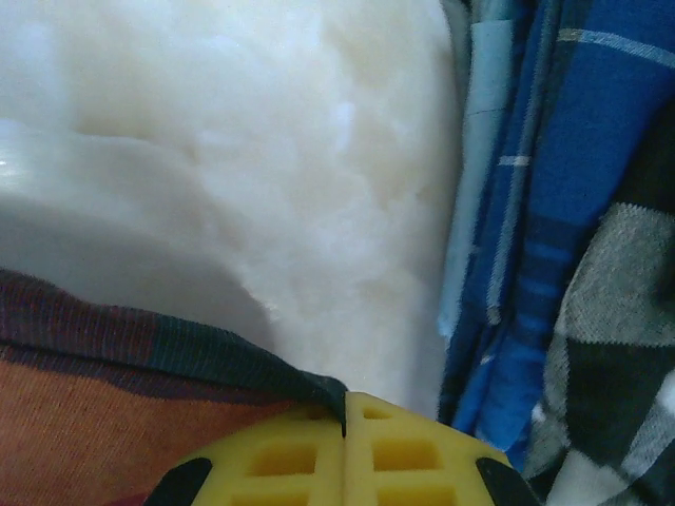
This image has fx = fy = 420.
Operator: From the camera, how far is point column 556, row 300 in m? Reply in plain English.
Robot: About 0.117 meters from the camera.
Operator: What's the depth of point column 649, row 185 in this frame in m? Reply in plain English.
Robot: I'd say 0.103 meters.
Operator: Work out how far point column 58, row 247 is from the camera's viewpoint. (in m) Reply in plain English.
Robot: It's about 0.113 meters away.
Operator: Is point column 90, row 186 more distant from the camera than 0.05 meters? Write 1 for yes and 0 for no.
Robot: 1
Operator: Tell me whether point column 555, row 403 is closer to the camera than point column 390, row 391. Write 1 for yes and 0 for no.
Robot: 1
